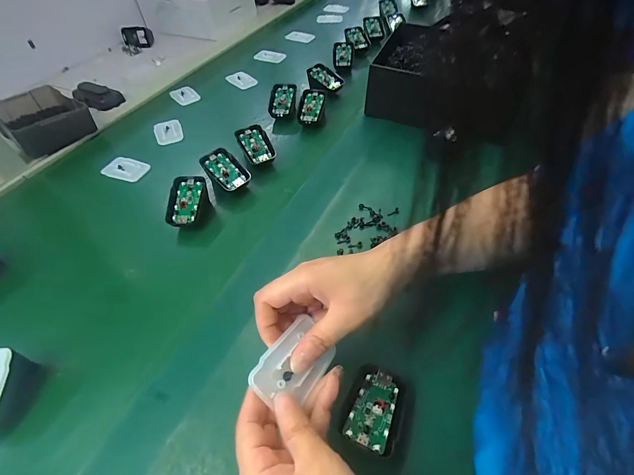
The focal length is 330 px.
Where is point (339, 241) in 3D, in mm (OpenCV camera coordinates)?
(28, 5, 407)

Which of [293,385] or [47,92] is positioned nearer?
[293,385]

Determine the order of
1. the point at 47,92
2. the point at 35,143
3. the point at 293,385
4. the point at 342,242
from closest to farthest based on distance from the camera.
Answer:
the point at 293,385 < the point at 342,242 < the point at 35,143 < the point at 47,92

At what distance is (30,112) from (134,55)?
11.63 inches

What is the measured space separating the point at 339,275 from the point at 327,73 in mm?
518

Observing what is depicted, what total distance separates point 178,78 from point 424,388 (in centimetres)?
75.5

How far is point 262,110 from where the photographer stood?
2.333 feet

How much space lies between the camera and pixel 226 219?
44.8 centimetres

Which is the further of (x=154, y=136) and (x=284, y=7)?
(x=284, y=7)

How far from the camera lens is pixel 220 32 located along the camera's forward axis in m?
0.803

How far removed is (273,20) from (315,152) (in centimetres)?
58.7

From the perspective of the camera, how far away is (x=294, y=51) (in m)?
0.787

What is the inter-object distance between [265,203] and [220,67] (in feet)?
1.422

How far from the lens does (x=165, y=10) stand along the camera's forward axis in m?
0.804

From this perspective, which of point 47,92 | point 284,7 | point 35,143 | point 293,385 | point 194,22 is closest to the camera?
point 293,385

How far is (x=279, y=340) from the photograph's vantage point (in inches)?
9.81

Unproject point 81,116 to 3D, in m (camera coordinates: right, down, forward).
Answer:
(-0.383, -0.197, 0.543)

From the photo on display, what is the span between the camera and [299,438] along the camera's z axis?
200 millimetres

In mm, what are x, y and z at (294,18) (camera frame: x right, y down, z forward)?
(-64, -616, 938)

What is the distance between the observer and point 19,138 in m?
0.508

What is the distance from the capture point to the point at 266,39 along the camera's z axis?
823 millimetres

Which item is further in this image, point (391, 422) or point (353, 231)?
point (353, 231)

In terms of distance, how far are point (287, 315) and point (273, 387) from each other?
58 millimetres
